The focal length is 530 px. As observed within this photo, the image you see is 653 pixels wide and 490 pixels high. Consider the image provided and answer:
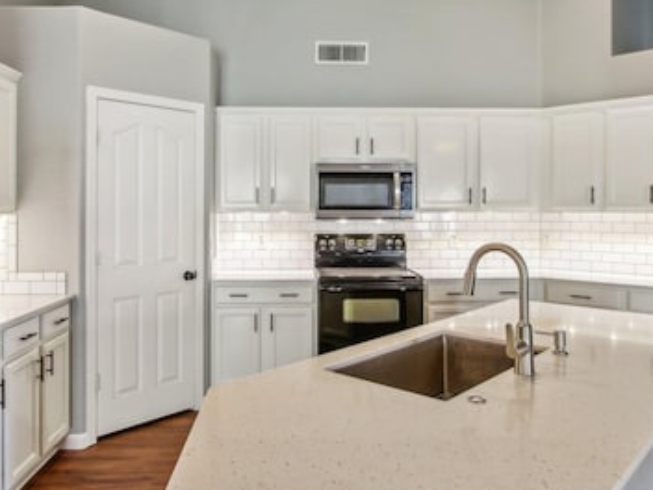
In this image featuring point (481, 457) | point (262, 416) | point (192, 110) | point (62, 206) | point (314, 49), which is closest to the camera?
point (481, 457)

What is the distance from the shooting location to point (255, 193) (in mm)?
4218

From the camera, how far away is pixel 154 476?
3.02 meters

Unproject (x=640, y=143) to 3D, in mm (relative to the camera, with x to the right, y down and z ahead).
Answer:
(2284, -750, 3938)

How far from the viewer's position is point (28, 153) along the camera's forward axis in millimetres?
3153

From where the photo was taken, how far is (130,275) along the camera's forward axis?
348 centimetres

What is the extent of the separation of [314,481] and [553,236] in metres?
4.13

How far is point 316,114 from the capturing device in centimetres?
421

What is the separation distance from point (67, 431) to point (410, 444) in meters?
2.76

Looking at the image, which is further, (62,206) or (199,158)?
(199,158)

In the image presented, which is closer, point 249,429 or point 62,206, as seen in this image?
point 249,429

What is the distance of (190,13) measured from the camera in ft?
14.3

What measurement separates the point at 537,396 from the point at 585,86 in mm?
3735

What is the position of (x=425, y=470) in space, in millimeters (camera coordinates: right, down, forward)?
(195, 445, 1116)

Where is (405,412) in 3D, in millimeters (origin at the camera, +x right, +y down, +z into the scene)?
(196, 419, 1400)

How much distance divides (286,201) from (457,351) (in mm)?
2416

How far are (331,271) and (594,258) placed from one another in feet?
7.16

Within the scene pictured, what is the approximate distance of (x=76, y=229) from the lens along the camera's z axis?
10.5 feet

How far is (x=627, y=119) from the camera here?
13.1 ft

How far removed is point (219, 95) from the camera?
4.46m

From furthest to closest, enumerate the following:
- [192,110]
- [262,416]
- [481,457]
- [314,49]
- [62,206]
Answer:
1. [314,49]
2. [192,110]
3. [62,206]
4. [262,416]
5. [481,457]

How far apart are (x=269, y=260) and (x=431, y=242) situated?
1.40 metres
